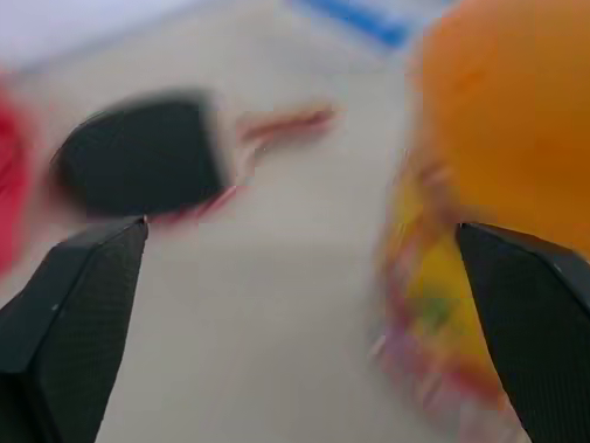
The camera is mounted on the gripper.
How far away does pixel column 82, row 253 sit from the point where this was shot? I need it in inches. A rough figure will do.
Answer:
3 inches
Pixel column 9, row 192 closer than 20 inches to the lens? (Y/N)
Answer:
Y
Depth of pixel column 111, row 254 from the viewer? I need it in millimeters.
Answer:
80 millimeters
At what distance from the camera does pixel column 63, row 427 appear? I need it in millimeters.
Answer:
63 millimeters
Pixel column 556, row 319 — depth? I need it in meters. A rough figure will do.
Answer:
0.07 meters
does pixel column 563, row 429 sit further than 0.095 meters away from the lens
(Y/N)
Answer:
N
